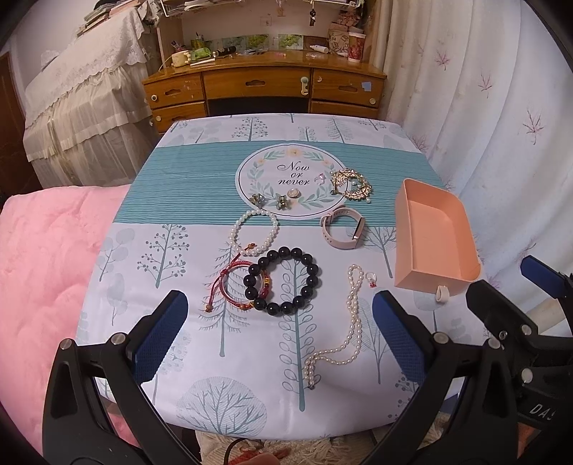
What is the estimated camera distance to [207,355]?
8.11 inches

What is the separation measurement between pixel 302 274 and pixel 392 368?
167mm

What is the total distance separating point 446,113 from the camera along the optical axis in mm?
445

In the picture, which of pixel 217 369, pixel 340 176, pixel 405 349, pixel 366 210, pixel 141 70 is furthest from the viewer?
pixel 141 70

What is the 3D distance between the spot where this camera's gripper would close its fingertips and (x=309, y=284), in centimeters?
13.2

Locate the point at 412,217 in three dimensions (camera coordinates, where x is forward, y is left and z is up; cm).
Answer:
(32.2, -22.2, 1.2)

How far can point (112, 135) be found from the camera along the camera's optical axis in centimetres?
89.0

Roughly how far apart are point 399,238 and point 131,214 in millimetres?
446

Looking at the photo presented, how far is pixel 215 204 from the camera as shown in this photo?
341 millimetres

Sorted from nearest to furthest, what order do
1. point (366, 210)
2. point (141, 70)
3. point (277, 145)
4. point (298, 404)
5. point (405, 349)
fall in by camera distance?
point (405, 349) < point (298, 404) < point (366, 210) < point (277, 145) < point (141, 70)

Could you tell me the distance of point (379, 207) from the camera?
0.339 m

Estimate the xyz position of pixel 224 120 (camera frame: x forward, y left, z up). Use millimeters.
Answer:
(524, 148, 276)

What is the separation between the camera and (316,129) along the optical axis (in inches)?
19.22

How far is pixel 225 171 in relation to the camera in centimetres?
39.1

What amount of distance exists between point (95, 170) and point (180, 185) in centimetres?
129.5

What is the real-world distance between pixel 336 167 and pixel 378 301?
13.25 inches

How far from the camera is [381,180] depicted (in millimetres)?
380

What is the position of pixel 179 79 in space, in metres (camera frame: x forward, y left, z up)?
(0.796, 0.480, 0.690)

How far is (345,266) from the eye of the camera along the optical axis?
275 millimetres

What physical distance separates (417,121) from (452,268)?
0.597 metres

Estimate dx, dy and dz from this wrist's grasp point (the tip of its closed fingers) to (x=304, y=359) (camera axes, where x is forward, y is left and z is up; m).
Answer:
(0.076, -0.027, -0.113)

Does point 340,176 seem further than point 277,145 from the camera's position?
No

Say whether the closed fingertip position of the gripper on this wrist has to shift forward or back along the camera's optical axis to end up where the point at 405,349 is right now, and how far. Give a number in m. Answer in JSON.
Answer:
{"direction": "back", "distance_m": 0.062}

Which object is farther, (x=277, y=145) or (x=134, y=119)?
(x=134, y=119)

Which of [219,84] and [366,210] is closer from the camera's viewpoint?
[366,210]

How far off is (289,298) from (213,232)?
14.4cm

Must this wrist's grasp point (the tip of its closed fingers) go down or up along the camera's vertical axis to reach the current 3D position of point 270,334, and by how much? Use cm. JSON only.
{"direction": "down", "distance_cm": 8.9}
